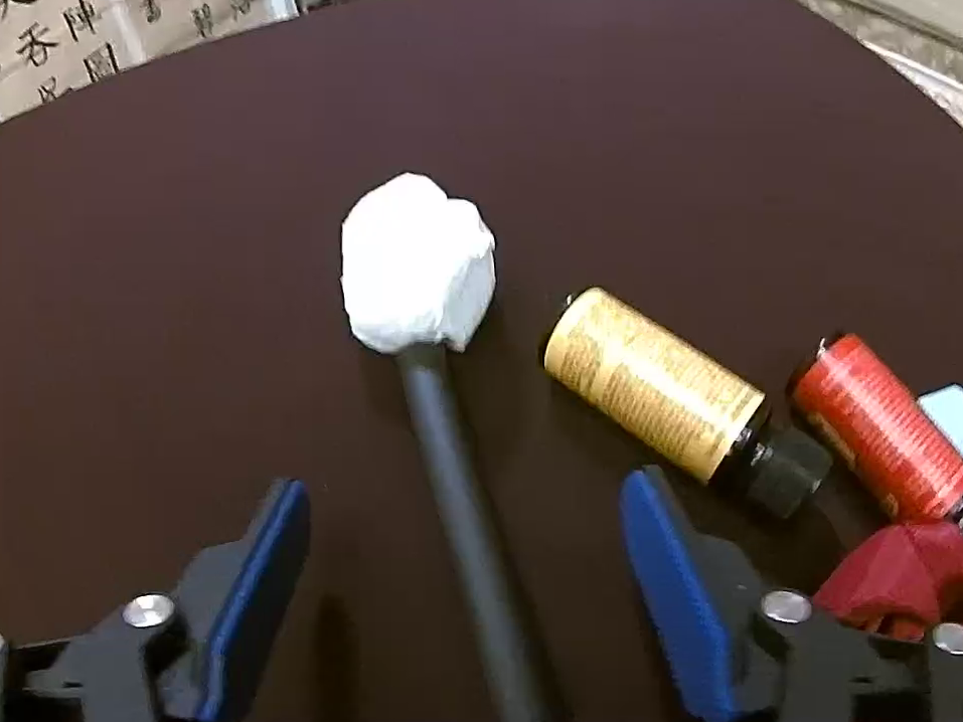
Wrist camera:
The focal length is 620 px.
Would a 2 inches slot accommodate the white tissue wad seen at <415, 249> widthwise? Return a boolean. True
Say the depth of the white tissue wad seen at <415, 249>. Approximately 5.7 inches
